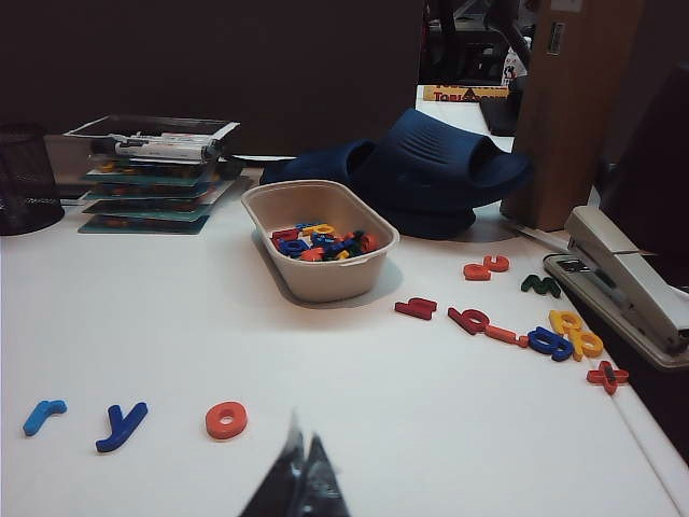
In which direction, rightward or leftward from the camera, would a sideways sweep of the light-blue letter seen at (44, 415) bring it into contact with the stapler seen at (631, 274)? rightward
Of the gripper's right or left sides in the wrist camera view, which one lacks the light-blue letter seen at (44, 415)? right
If paint floods the photo upward from the bottom, does the stapler seen at (631, 274) stay clear of it longer than the light-blue letter seen at (44, 415)? yes
